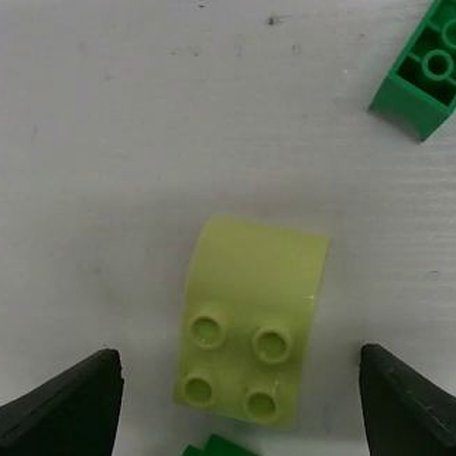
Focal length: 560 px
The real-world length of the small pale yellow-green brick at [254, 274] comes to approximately 4.9 centimeters.
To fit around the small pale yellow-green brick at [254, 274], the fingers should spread 3.0 centimeters.
